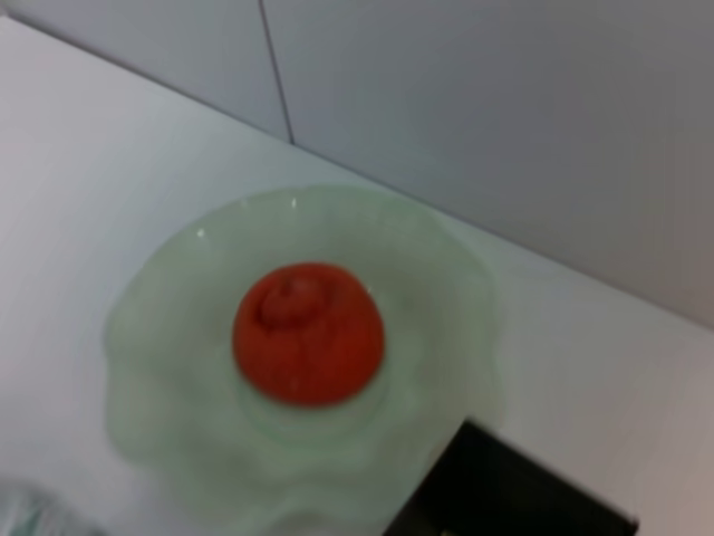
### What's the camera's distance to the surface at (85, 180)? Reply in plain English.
Along the camera's viewing axis, the surface at (85, 180) is 21.0 inches out.

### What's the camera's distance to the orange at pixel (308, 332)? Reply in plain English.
Along the camera's viewing axis, the orange at pixel (308, 332) is 14.3 inches out.

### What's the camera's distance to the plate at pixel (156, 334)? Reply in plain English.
Along the camera's viewing axis, the plate at pixel (156, 334) is 15.2 inches out.

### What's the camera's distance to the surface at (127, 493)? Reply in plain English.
Along the camera's viewing axis, the surface at (127, 493) is 14.7 inches out.

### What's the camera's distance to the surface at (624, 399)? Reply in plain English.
Along the camera's viewing axis, the surface at (624, 399) is 15.0 inches out.

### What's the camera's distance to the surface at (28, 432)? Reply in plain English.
Along the camera's viewing axis, the surface at (28, 432) is 15.8 inches out.

